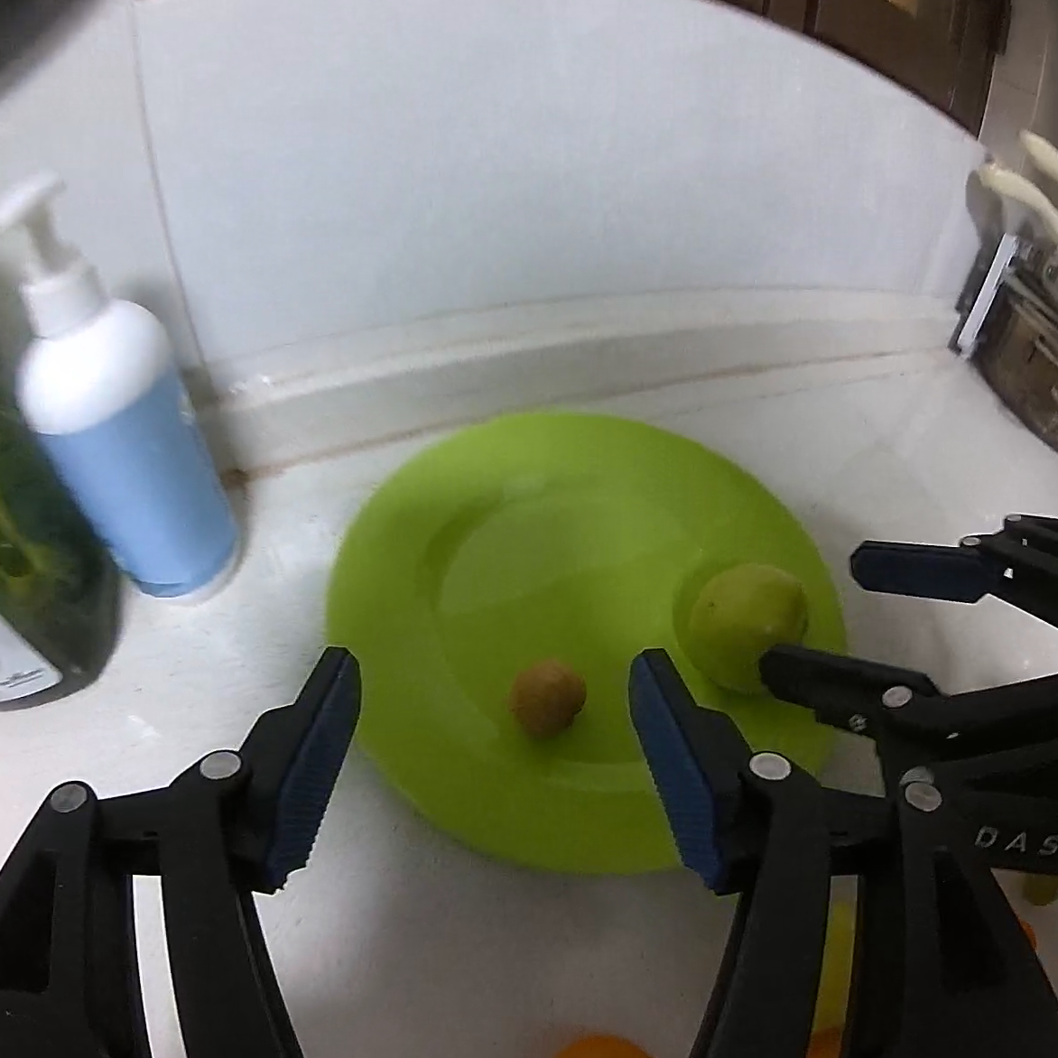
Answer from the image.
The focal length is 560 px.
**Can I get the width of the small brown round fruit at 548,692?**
Something like 2.7 cm.

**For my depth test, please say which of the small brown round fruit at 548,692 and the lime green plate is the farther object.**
The lime green plate sits farther back.

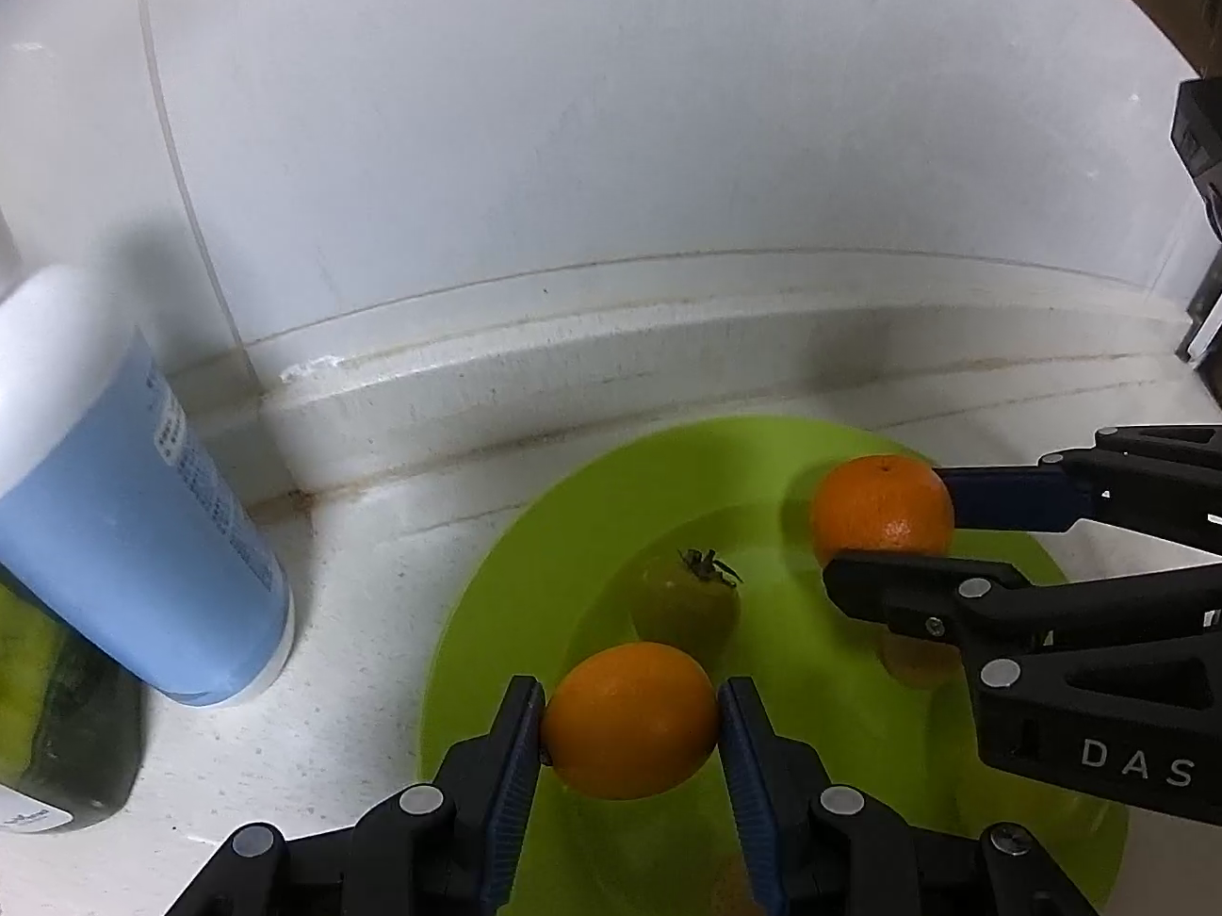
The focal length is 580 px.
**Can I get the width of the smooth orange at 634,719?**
Something like 3.5 cm.

